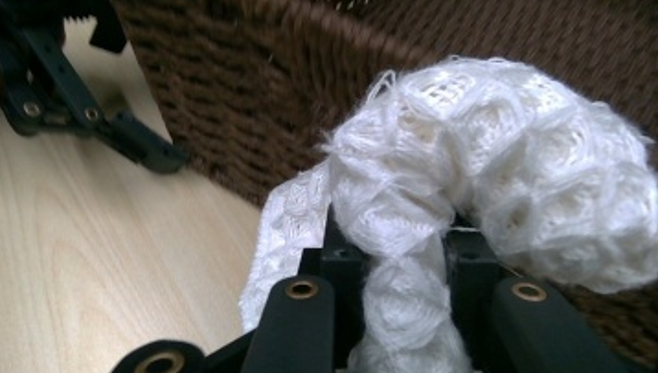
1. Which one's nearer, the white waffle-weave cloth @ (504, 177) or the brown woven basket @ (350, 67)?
white waffle-weave cloth
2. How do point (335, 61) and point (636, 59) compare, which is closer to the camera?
point (335, 61)
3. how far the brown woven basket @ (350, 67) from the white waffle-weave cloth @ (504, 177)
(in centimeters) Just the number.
4.6
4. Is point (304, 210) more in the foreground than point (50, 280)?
Yes.
